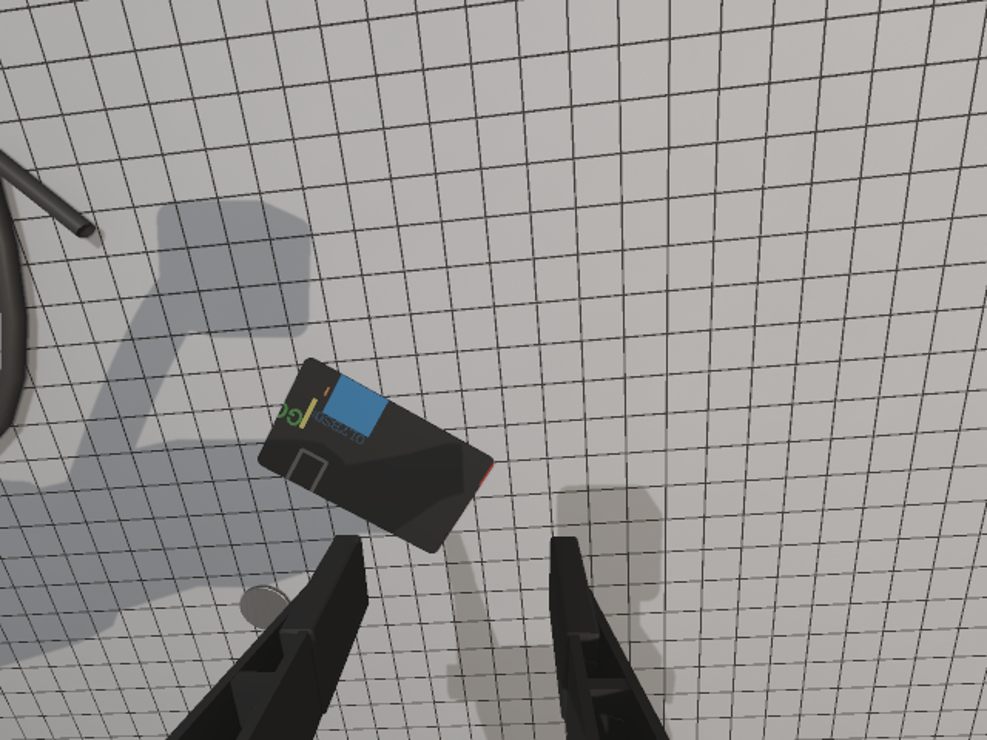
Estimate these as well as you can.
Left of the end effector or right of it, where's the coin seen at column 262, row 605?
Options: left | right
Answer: left
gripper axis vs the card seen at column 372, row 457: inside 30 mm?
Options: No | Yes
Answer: No
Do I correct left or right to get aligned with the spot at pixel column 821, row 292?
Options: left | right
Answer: right
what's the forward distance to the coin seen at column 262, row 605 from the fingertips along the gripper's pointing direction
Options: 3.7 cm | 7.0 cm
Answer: 7.0 cm
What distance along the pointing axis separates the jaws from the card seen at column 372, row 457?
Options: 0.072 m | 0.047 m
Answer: 0.072 m
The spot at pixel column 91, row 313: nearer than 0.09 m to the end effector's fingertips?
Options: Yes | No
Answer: No
